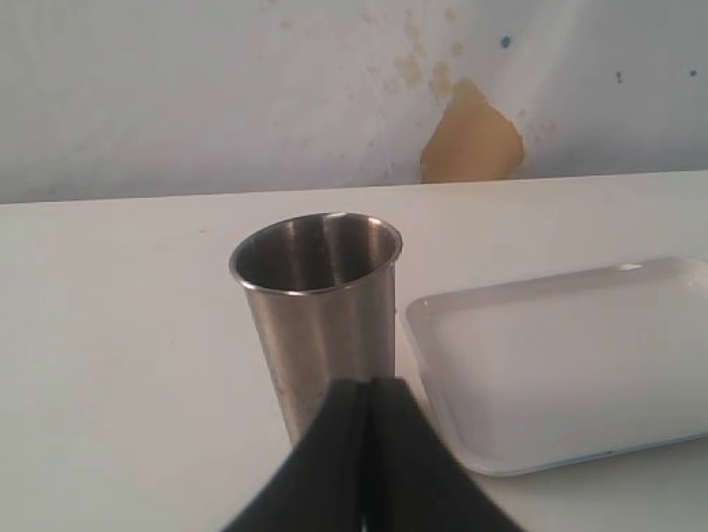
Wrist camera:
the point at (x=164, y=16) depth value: 65.5 cm
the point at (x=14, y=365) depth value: 47.0 cm
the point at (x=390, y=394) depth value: 10.9 cm
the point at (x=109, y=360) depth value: 46.7 cm
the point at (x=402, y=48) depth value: 67.0 cm
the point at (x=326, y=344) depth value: 31.9 cm
